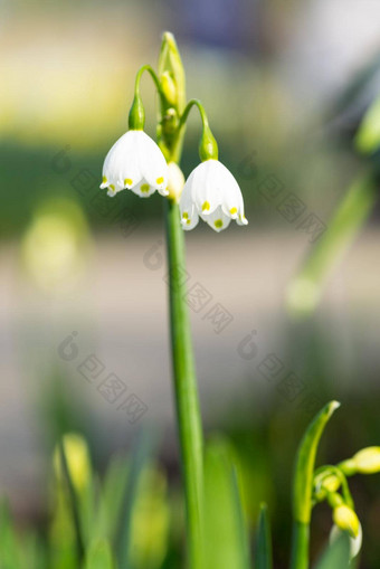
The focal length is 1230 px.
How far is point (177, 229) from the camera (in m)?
0.327
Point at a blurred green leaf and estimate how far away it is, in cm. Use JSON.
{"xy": [309, 464], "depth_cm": 32.6}
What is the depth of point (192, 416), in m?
0.333
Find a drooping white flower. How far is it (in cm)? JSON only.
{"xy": [211, 197], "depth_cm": 32.6}
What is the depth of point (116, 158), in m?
0.327
